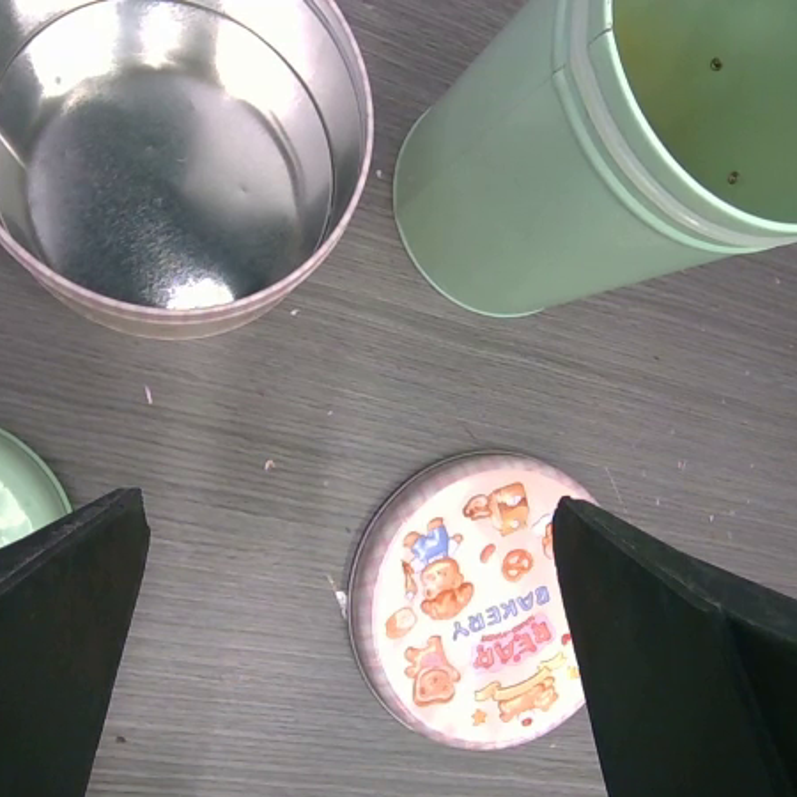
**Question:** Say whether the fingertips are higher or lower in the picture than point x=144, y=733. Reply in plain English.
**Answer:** The fingertips are higher in the picture.

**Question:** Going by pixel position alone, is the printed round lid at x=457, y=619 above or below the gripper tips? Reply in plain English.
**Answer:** In the picture, the printed round lid at x=457, y=619 is below the gripper tips.

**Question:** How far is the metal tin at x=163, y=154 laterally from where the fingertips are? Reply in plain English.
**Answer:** Probably 0.077 m to the left.

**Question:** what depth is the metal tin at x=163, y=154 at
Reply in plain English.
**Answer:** Its depth is about 0.278 m.

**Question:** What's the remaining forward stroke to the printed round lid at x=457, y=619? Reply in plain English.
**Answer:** 0.047 m more.

